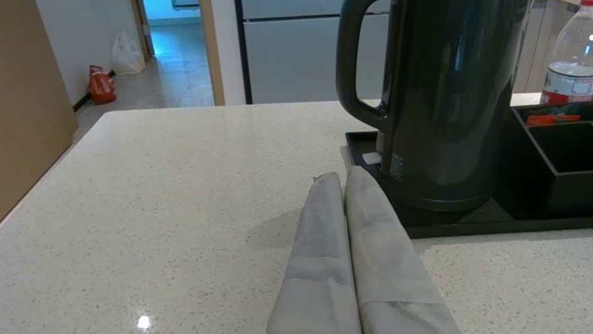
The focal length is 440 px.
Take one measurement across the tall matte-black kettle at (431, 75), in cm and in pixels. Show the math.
Physical size ~ 18.3 cm
Opposite edges: (336, 55), (511, 93)
Apparent size = sqrt((511 - 336)**2 + (93 - 55)**2) = 179 px
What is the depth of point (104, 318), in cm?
39.5
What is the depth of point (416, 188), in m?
0.503
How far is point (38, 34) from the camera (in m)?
2.612
